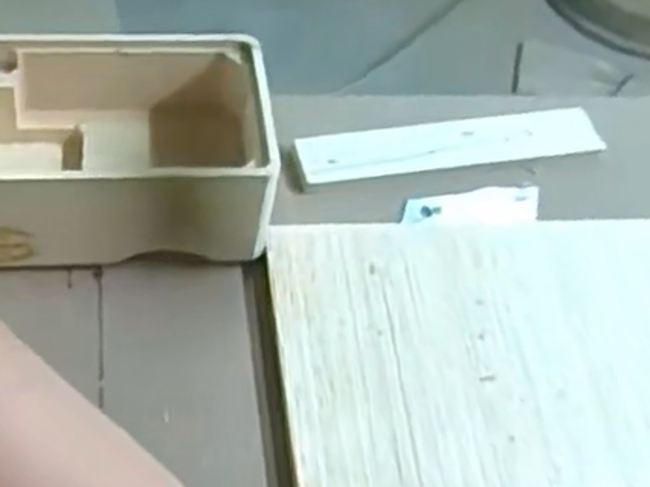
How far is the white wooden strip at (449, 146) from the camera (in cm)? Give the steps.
Endpoints: (297, 162), (594, 127)
True size: about 13.0 cm
Apparent size = sqrt((594 - 297)^2 + (162 - 127)^2) = 299 px
Focal length: about 990 px
Depth = focal length * true size / apparent size = 990 * 13.0 / 299 = 43.0 cm
